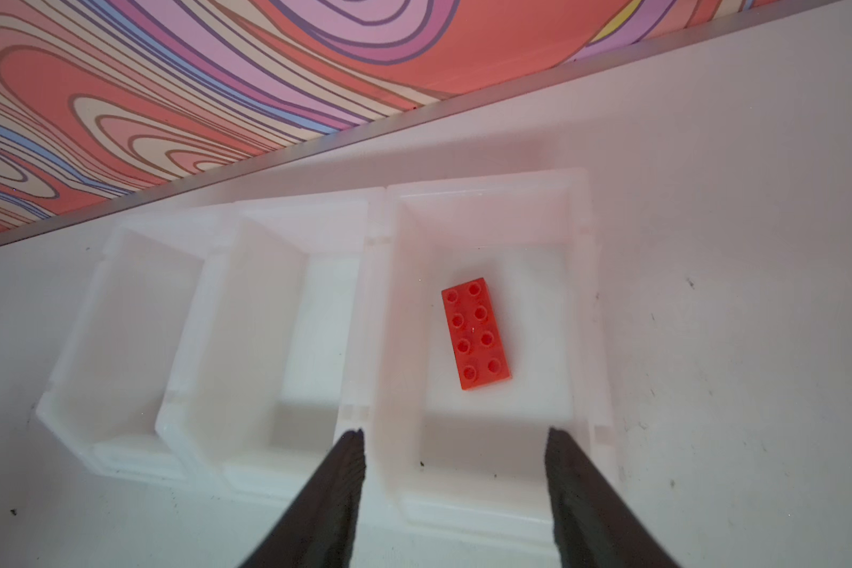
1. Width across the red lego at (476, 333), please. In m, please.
0.032 m
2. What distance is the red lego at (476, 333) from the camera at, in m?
0.233 m
